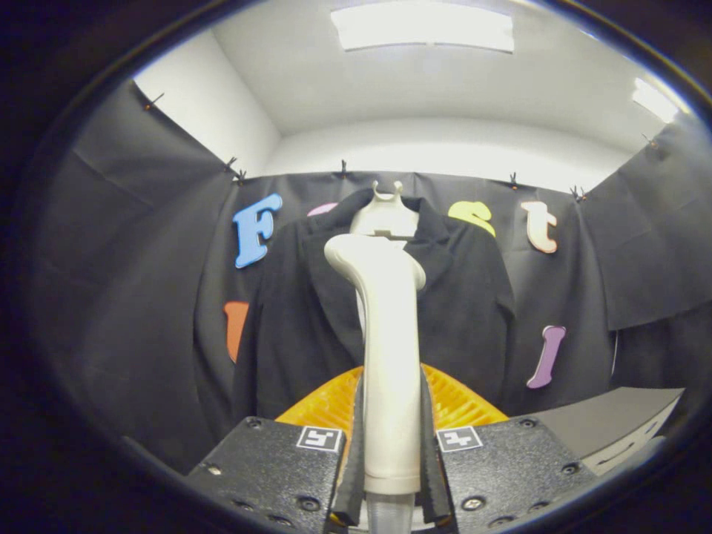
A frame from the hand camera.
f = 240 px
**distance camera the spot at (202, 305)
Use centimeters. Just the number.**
58.8

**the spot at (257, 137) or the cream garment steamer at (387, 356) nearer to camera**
cream garment steamer at (387, 356)

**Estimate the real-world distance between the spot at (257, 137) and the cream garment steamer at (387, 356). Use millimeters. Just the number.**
1866

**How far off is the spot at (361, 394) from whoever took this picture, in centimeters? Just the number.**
9.9

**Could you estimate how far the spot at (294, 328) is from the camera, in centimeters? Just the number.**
29.6

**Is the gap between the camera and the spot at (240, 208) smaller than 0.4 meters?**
No.

